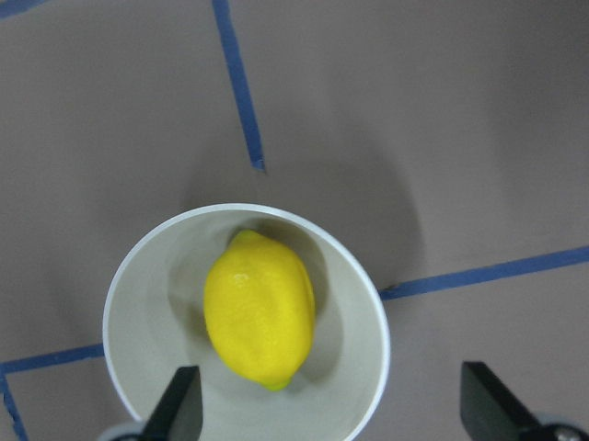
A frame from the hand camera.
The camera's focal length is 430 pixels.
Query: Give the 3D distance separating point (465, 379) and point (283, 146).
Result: 17.3 centimeters
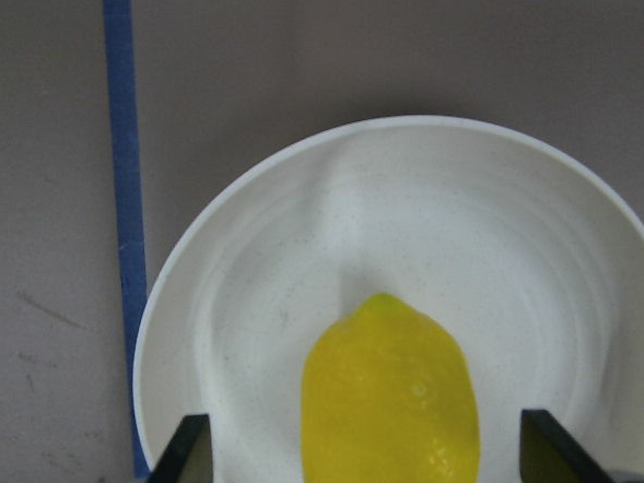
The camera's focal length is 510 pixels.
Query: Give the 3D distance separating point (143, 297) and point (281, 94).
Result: 9.6 centimeters
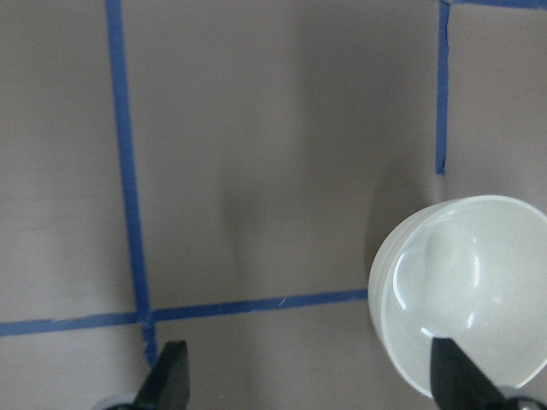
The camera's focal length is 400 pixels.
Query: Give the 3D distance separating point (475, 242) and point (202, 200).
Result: 23.2 centimeters
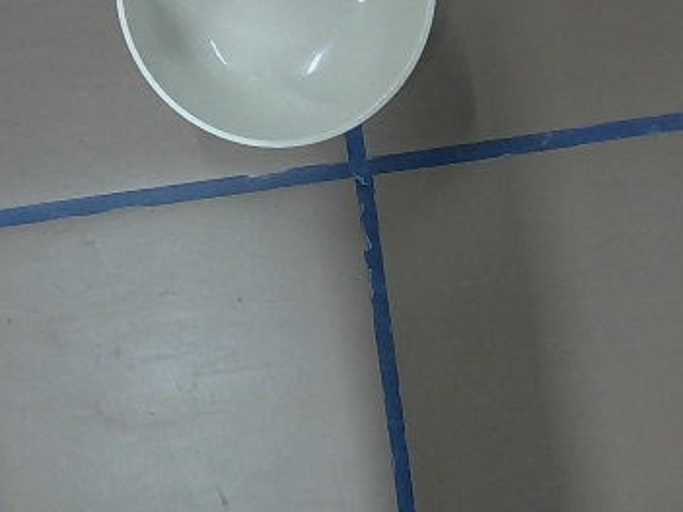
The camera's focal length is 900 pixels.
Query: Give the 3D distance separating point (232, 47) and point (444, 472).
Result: 27.2 centimeters
